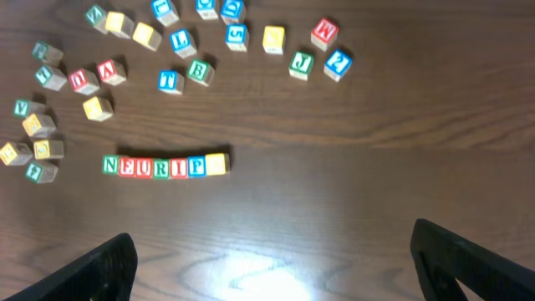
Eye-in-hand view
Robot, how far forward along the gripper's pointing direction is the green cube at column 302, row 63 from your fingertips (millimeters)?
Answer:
approx. 352 mm
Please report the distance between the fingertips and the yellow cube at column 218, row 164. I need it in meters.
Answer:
approx. 0.334 m
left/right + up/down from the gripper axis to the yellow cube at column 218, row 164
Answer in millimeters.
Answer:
74 mm left and 125 mm down
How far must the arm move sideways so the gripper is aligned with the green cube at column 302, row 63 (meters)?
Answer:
0.053 m right
